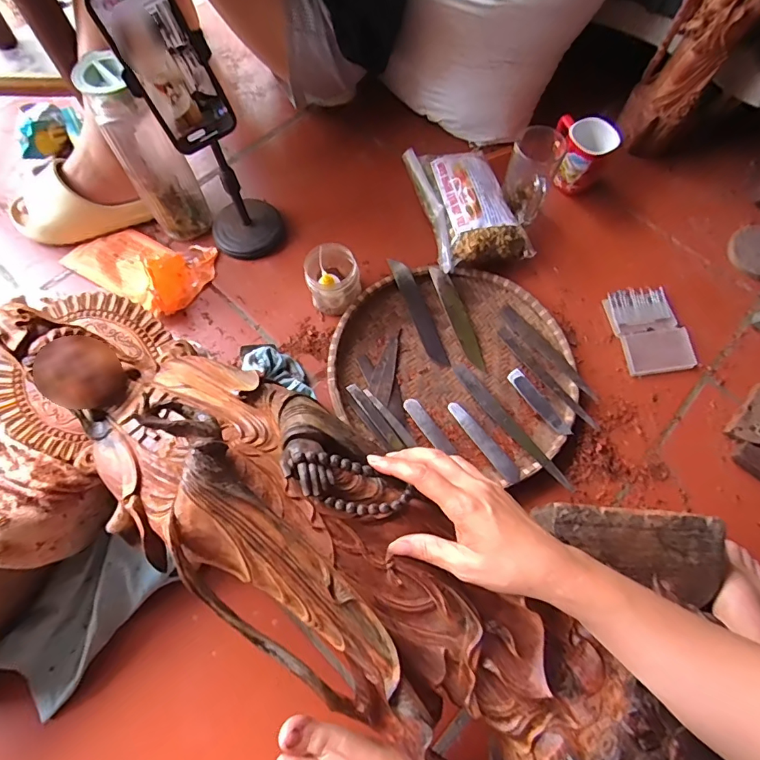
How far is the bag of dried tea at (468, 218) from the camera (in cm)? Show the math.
Edge pixels: (409, 148), (452, 271)
Real span ≈ 20.7 cm
Span in pixels = √((452 − 409)² + (271 − 148)²) = 130 px
Focal length ≈ 450 px
Depth = focal length × real span ÷ span in pixels = 450 × 20.7 ÷ 130 = 71.7 cm
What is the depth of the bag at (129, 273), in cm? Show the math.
Edge pixels: (65, 256), (206, 285)
Real span ≈ 21.9 cm
Span in pixels = √((206 − 65)² + (285 − 256)²) = 144 px
Depth = focal length × real span ÷ span in pixels = 450 × 21.9 ÷ 144 = 68.4 cm
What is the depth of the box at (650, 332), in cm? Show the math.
Edge pixels: (631, 288), (665, 373)
Real span ≈ 13.5 cm
Span in pixels = √((665 − 631)² + (373 − 288)²) = 92 px
Depth = focal length × real span ÷ span in pixels = 450 × 13.5 ÷ 92 = 66.0 cm
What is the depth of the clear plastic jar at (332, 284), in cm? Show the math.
Edge pixels: (332, 242), (332, 316)
Real span ≈ 10.6 cm
Span in pixels = 316 − 242 = 74 px
Depth = focal length × real span ÷ span in pixels = 450 × 10.6 ÷ 74 = 64.5 cm
